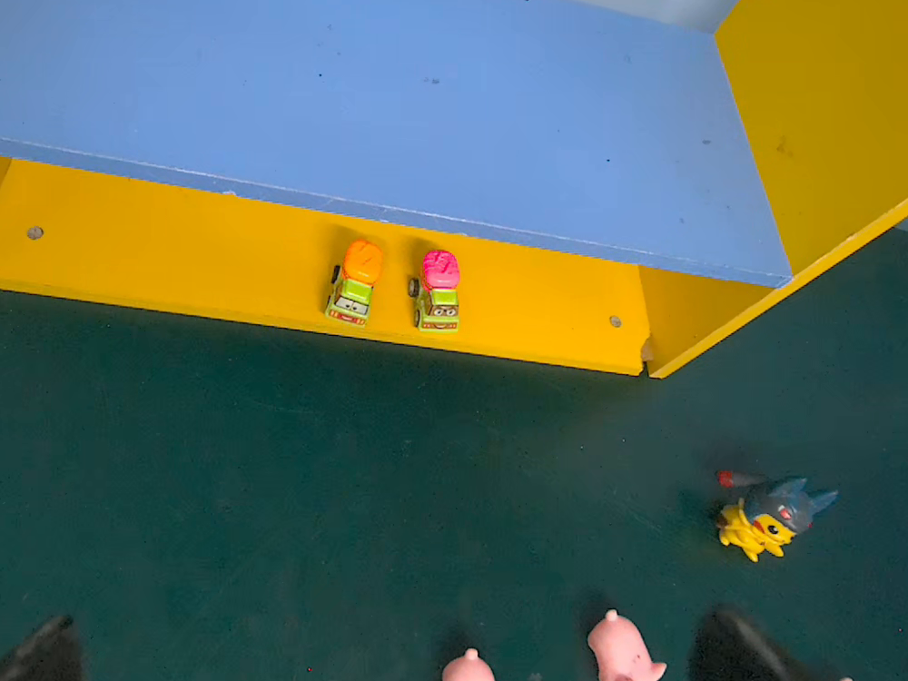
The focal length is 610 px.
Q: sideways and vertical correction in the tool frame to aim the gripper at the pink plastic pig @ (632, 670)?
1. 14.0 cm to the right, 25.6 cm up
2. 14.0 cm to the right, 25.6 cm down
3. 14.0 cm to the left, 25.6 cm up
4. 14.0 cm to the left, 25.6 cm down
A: 2.
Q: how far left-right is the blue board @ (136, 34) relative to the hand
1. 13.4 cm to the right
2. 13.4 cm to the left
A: 2.
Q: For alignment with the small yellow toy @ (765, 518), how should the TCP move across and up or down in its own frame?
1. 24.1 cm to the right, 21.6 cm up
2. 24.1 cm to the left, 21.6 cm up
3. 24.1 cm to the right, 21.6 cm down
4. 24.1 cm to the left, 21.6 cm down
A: 3.
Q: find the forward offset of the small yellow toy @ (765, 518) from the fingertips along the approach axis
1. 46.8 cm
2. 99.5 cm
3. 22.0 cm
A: 3.
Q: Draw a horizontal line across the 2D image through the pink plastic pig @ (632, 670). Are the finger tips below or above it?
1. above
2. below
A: 1.
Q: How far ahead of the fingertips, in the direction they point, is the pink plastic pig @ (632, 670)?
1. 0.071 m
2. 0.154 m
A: 2.
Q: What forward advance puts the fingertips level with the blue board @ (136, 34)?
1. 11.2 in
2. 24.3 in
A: 1.
